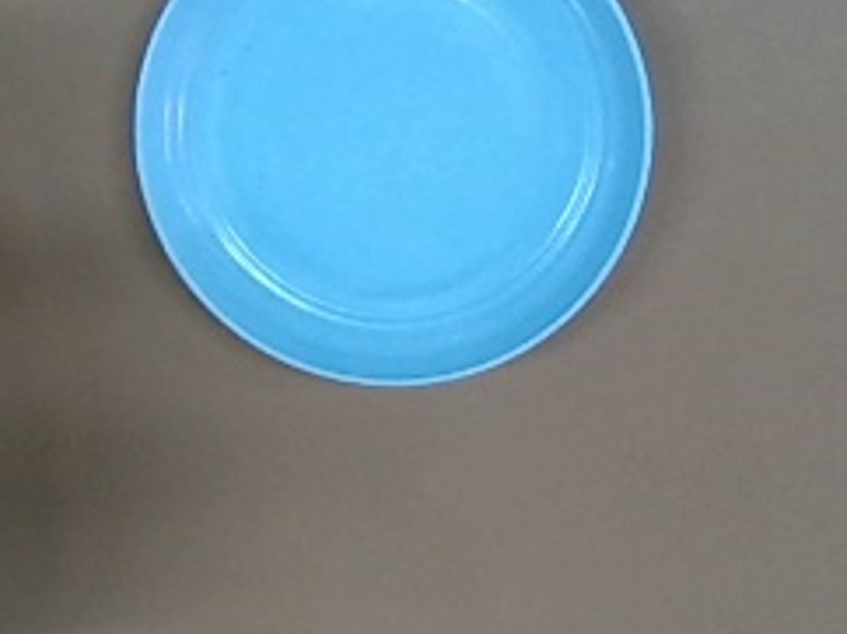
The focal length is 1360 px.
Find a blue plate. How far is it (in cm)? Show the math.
Pixel: (393, 120)
Opposite edges: (138, 129), (652, 129)
Span in pixels = 652 - 138 = 514 px
Physical span ~ 19.9 cm
Depth = focal length * physical span / span in pixels = 1360 * 19.9 / 514 = 52.7 cm
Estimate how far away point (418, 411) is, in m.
0.565
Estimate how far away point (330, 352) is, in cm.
54.8
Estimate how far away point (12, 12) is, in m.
0.546
